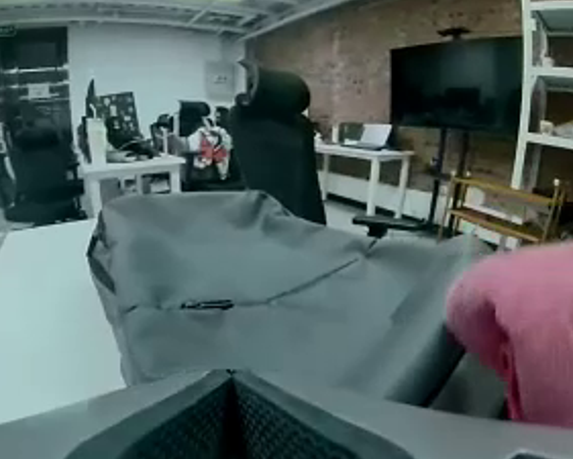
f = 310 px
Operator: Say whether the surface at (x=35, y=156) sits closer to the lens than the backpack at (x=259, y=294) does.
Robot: no
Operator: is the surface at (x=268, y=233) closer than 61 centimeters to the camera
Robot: yes
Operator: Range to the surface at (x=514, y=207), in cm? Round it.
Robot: 242 centimeters
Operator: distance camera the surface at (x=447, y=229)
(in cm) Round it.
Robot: 262 centimeters
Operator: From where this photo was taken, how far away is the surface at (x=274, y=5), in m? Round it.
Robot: 4.09 meters
